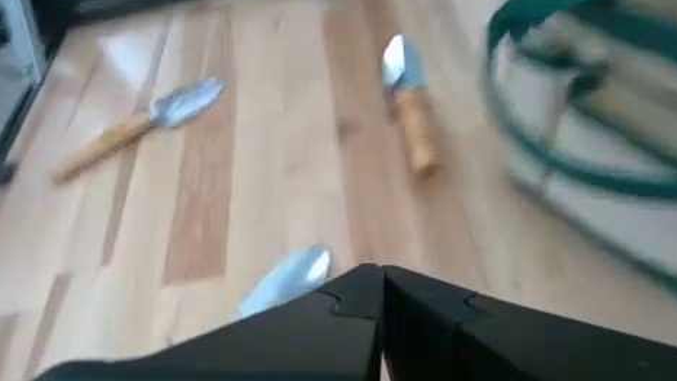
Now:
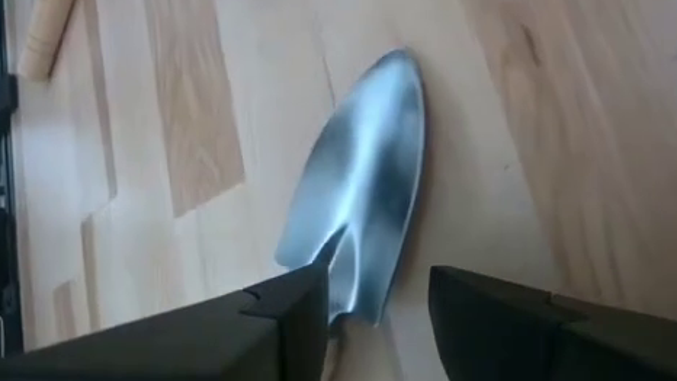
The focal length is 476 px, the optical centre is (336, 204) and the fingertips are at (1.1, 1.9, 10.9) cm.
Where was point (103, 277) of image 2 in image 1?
[66, 323]
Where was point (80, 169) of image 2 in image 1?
[72, 242]
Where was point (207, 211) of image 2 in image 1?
[190, 289]
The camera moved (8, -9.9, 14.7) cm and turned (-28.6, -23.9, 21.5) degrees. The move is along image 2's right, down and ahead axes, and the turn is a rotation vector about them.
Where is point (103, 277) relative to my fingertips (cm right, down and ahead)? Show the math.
Same point in image 1: (66, 323)
Lens distortion: small
Corrected for the turn = (66, 323) rotated by (28.6, 23.9, -21.5) degrees = (302, 127)
Parallax in x = 302 - 103 = 199 px
Pixels from centre = 302 - 336 = -34 px
Depth = (focal length * move right - pixels from centre * move ahead) / parallax = (476 * 8 - (-34) * 14.7) / 199 = (3808 - (-499.8)) / 199 = 4307.8 / 199 = 21.6 cm
Right of the camera = (x - centre x) * depth / focal length = (103 - 336) * 21.6 / 476 = -10.6 cm
Down from the camera = (y - centre y) * depth / focal length = (277 - 204) * 21.6 / 476 = 3.3 cm
From the fingertips = (right, down, depth) - fingertips = (-10.6, 3.3, 21.6) - (1.1, 1.9, 10.9) = (-11.7, 1.4, 10.7) cm
Between the fingers? no
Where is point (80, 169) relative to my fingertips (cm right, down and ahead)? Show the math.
Same point in image 1: (72, 242)
Lens distortion: small
Corrected for the turn = (72, 242) rotated by (28.6, 23.9, -21.5) degrees = (272, 60)
Parallax in x = 272 - 80 = 192 px
Pixels from centre = 272 - 336 = -64 px
Depth = (focal length * move right - pixels from centre * move ahead) / parallax = (476 * 8 - (-64) * 14.7) / 192 = (3808 - (-940.8)) / 192 = 4748.8 / 192 = 24.7 cm
Right of the camera = (x - centre x) * depth / focal length = (80 - 336) * 24.7 / 476 = -13.3 cm
Down from the camera = (y - centre y) * depth / focal length = (169 - 204) * 24.7 / 476 = -1.8 cm
From the fingertips = (right, down, depth) - fingertips = (-13.3, -1.8, 24.7) - (1.1, 1.9, 10.9) = (-14.4, -3.7, 13.8) cm
Between the fingers? no
